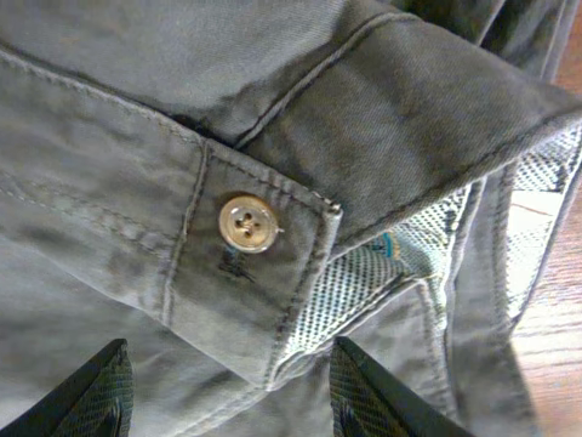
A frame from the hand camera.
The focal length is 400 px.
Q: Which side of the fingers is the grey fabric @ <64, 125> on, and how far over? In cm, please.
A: 4.1 to the left
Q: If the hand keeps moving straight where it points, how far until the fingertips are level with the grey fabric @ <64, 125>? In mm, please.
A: 26
